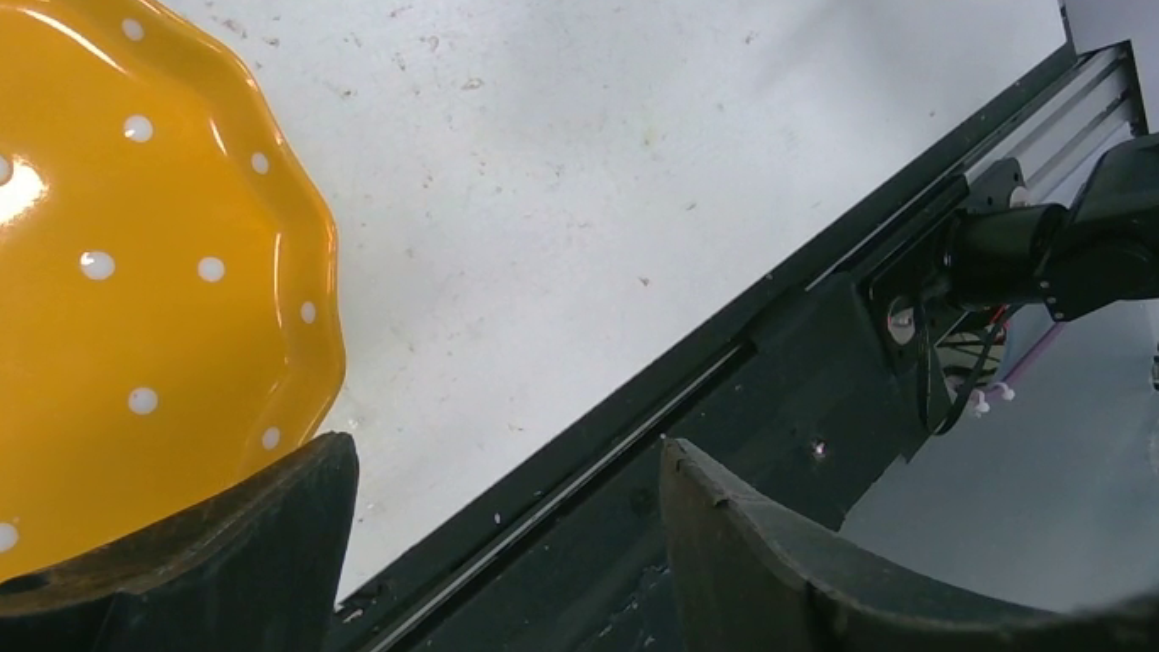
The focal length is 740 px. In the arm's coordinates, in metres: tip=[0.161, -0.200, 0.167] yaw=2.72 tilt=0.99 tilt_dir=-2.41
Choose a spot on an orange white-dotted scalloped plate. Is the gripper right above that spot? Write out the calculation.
Orange white-dotted scalloped plate: at (83, 358)
Going straight down, the gripper lands at: (306, 403)
Error right in the image ≈ -0.074 m
Error up in the image ≈ 0.017 m
Image right, in the arm's axes = (cos(yaw), sin(yaw)) = (cos(2.72), sin(2.72)) = (-0.912, 0.409)
Image up, in the arm's axes = (-sin(yaw), cos(yaw)) = (-0.409, -0.912)
Move = error right × image right + error up × image up = -0.074 × (-0.912, 0.409) + 0.017 × (-0.409, -0.912) = (0.061, -0.046) m
New position = tip + move = (0.161, -0.200) + (0.061, -0.046) = (0.222, -0.246) m
Distance to move = √(0.061² + (-0.046)²) = 0.076 m
Lined up (within 0.02 m)? 0.076 ≥ 0.02, so no
